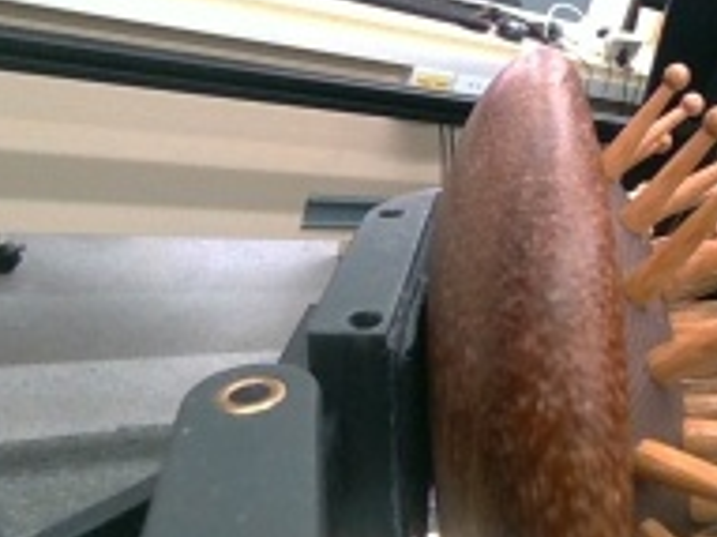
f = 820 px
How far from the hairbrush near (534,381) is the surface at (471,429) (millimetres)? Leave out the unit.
8
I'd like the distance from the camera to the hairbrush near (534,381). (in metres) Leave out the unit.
0.070
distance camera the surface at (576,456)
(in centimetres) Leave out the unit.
6.7
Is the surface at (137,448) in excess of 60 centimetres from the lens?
yes
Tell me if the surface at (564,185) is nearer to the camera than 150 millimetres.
yes
